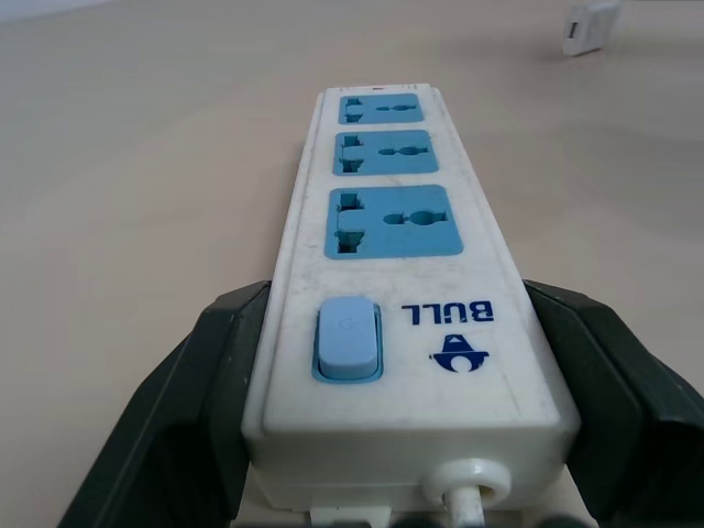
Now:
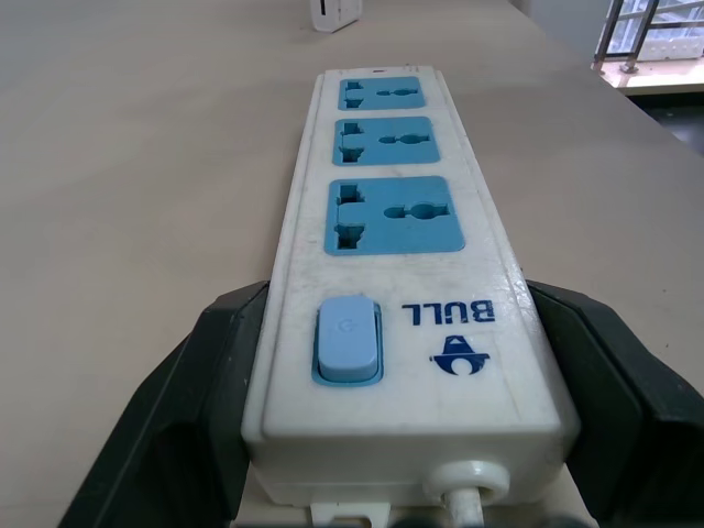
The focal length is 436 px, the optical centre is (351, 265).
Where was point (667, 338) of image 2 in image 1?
out of view
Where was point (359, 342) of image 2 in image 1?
moved
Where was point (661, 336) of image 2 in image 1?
out of view
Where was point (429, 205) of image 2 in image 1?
moved
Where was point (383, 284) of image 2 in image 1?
moved
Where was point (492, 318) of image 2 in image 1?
moved
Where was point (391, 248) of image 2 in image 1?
moved
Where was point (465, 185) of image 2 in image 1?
moved
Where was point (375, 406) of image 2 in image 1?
moved
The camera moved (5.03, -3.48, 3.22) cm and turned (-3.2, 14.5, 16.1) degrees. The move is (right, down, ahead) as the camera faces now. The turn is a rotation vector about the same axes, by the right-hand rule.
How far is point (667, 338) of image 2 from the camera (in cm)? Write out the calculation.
Same point in image 1: out of view, so can't triangulate
Estimated depth ≈ 11.2 cm
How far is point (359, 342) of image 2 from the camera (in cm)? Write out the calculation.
Same point in image 1: it moved, so can't triangulate
Estimated depth ≈ 7.7 cm
